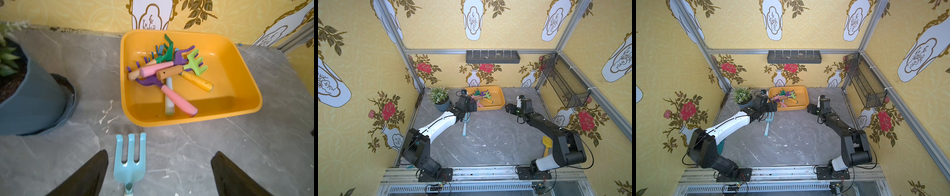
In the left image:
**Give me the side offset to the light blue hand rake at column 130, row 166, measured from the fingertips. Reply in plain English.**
Maybe 5.8cm to the left.

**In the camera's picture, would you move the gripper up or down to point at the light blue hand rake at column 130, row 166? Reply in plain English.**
Down, as the camera sees it.

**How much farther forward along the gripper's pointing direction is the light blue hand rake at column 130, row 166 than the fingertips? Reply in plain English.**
It's 8.1cm.

